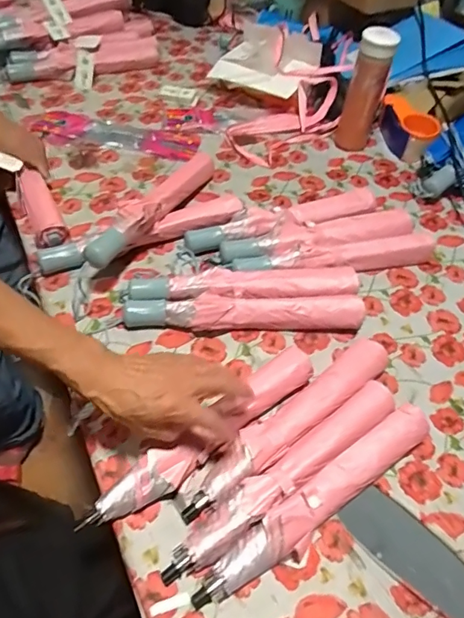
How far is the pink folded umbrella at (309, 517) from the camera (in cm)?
50.0
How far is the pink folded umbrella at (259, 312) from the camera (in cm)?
64.0
